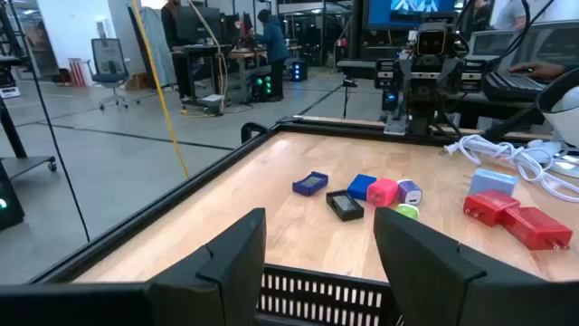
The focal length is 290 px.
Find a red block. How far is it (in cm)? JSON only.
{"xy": [383, 189], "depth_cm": 44.3}
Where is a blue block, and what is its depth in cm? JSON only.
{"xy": [489, 180], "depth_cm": 43.3}
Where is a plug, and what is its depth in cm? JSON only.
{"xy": [485, 206], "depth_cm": 40.4}
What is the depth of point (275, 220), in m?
0.432
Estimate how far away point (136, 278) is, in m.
0.333
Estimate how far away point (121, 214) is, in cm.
200.1
